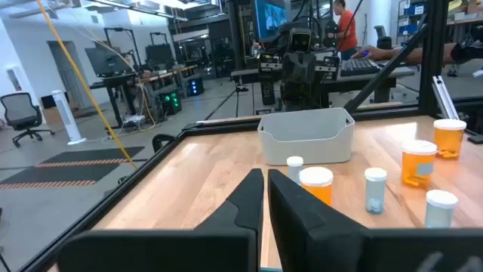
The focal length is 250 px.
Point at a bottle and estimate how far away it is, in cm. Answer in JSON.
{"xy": [376, 174], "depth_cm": 32.5}
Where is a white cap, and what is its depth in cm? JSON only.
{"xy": [440, 199], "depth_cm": 26.1}
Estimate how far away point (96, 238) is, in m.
0.035
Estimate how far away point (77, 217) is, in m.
2.013
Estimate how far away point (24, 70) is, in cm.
502.6
